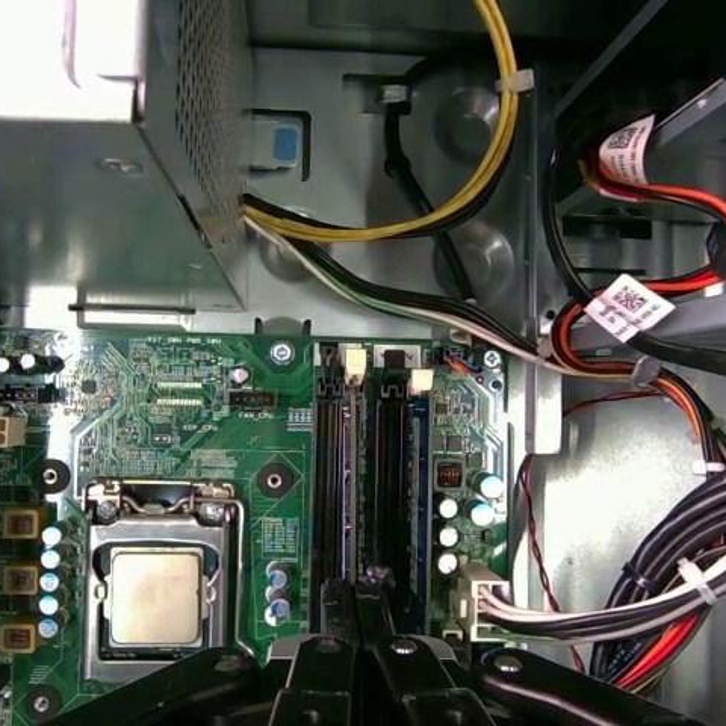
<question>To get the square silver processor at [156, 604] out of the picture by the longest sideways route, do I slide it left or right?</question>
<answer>right</answer>
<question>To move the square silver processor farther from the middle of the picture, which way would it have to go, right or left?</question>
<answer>left</answer>
